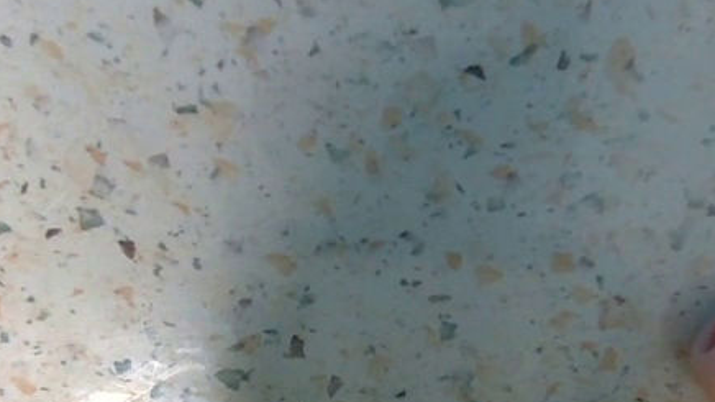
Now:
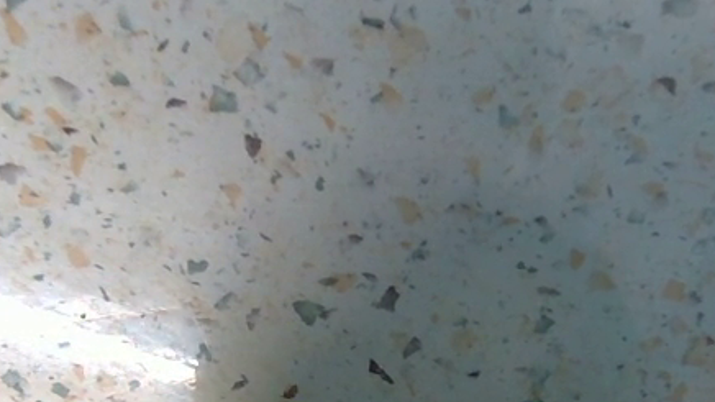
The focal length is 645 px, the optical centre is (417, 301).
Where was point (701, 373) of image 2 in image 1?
[624, 333]
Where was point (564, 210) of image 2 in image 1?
[424, 219]
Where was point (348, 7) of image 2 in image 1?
[160, 103]
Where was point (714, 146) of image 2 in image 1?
[545, 114]
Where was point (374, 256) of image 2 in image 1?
[268, 313]
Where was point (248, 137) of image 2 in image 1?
[121, 242]
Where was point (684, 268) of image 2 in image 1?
[564, 237]
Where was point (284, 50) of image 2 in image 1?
[122, 158]
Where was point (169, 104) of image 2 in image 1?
[48, 235]
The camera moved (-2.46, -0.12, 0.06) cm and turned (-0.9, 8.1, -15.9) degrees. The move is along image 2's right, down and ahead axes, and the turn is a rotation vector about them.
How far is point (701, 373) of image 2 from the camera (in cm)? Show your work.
In image 1: (624, 333)
Lens distortion: small
With the camera's turn undone = (624, 333) rotated by (0.9, -8.1, 15.9) degrees = (514, 363)
Parallax in x = 514 - 701 = -187 px
Pixels from centre = 514 - 417 = 97 px
Depth = (focal length * move right - pixels from centre * move ahead) / parallax = (645 * (-2.46) - 97 * 0.06) / (-187) = (-1586.7 - 5.82) / (-187) = -1592.52 / (-187) = 8.5 cm
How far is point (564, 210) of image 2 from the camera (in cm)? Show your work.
In image 1: (424, 219)
Lens distortion: small
With the camera's turn undone = (424, 219) rotated by (0.9, -8.1, 15.9) degrees = (357, 201)
Parallax in x = 357 - 564 = -207 px
Pixels from centre = 357 - 417 = -60 px
Depth = (focal length * move right - pixels from centre * move ahead) / parallax = (645 * (-2.46) - (-60) * 0.06) / (-207) = (-1586.7 - (-3.6)) / (-207) = -1583.1 / (-207) = 7.6 cm
